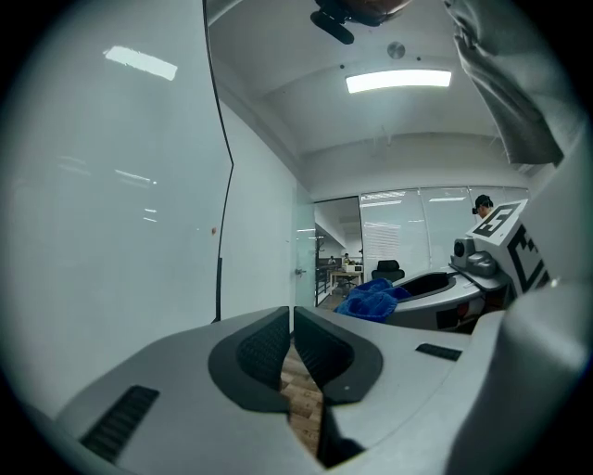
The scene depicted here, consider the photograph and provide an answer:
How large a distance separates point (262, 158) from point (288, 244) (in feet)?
3.481

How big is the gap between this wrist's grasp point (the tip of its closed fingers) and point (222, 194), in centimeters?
74.2

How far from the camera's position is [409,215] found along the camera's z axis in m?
1.954

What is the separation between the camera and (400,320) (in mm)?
90

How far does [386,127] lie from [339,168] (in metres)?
1.167

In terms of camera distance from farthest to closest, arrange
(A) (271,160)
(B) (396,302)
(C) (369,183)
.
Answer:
(C) (369,183)
(A) (271,160)
(B) (396,302)

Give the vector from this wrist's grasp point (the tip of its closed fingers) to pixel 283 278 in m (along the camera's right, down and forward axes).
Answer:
(-0.140, 0.427, 1.503)

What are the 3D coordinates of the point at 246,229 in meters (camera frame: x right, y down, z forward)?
(-0.414, -0.073, 1.139)

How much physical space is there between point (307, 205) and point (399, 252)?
174.8 centimetres

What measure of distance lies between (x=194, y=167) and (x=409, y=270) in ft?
9.067

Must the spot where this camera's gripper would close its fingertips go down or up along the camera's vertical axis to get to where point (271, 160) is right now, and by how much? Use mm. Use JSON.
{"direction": "up", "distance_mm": 970}

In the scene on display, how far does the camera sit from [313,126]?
200.3cm

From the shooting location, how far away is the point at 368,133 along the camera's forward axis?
2.004 metres

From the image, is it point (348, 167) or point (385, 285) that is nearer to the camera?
point (385, 285)

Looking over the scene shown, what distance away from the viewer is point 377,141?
2177 mm

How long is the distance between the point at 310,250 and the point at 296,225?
0.581 m

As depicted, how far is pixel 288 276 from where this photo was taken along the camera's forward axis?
67.43 inches

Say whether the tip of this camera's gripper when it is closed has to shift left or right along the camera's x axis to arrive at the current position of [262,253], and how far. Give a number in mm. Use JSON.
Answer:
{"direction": "left", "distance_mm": 320}

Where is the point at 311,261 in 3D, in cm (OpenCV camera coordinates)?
(28.3, 39.0, 234.0)

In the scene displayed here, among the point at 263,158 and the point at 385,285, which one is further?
the point at 263,158

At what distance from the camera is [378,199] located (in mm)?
2183

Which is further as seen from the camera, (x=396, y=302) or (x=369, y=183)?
(x=369, y=183)

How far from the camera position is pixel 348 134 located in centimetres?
211.9

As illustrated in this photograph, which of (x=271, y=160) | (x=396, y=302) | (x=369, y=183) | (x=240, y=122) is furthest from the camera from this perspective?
(x=369, y=183)

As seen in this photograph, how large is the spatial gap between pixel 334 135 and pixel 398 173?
1351 millimetres

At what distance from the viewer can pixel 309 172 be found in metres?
2.741

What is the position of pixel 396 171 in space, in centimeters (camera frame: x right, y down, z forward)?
(182.6, -121.6, 206.1)
